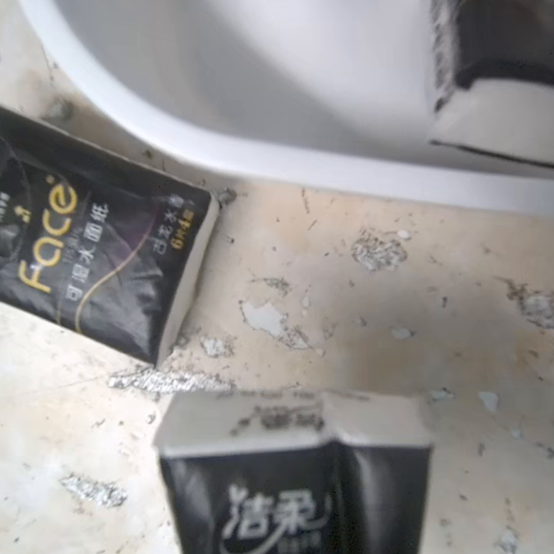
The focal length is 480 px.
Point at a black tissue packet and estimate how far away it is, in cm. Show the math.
Pixel: (77, 237)
Edges: (42, 317), (109, 152)
Size in the image = sqrt((109 - 42)^2 + (317 - 152)^2) = 178 px
True size: about 4.4 cm
Distance = focal length * true size / size in the image = 480 * 4.4 / 178 = 11.9 cm
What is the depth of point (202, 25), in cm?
14.2
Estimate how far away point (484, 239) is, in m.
0.15
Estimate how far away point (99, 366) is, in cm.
15.0
